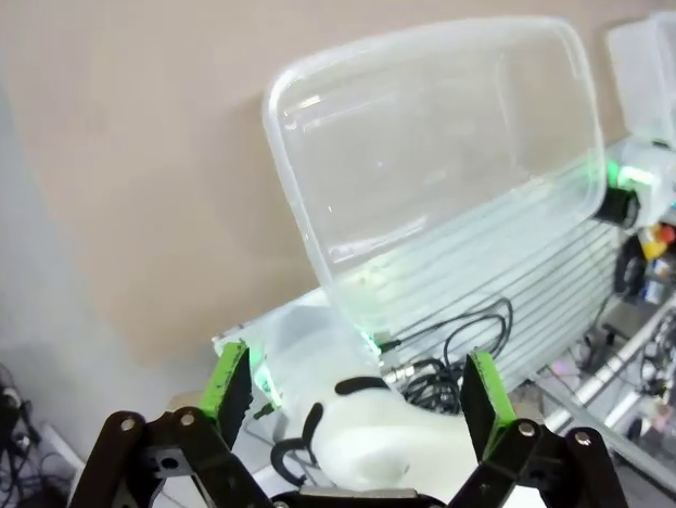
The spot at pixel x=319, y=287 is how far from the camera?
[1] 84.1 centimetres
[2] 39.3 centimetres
[2] 39.3 centimetres
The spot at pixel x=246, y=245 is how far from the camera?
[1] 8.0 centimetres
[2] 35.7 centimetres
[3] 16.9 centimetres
[2] 35.7 centimetres
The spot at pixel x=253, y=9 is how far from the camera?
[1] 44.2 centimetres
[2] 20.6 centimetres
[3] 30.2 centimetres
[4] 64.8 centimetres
[3] 30.2 centimetres
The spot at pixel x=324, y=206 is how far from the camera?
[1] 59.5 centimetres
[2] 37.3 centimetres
[2] 37.3 centimetres
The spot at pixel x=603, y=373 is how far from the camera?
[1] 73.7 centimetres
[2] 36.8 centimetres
[1] 73.7 centimetres
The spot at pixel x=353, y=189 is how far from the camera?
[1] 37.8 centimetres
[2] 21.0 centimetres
[1] 37.8 centimetres
